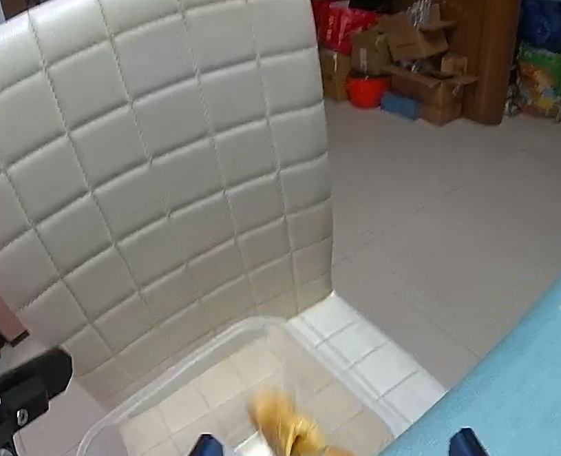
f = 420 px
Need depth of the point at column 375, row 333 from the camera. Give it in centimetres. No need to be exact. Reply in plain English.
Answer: 59 cm from the camera.
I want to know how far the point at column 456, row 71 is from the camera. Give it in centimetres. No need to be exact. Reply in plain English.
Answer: Its depth is about 189 cm.
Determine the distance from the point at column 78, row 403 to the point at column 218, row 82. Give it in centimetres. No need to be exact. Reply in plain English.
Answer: Somewhere around 107 cm.
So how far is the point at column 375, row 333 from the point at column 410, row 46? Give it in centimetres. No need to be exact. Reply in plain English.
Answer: My estimate is 174 cm.
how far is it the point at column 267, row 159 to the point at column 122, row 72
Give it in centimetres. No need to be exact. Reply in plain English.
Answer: It comes to 18 cm.
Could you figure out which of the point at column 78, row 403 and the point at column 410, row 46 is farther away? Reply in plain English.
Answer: The point at column 410, row 46, I'd say.
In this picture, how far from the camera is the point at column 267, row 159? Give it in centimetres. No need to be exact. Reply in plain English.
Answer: The point at column 267, row 159 sits about 45 cm away.
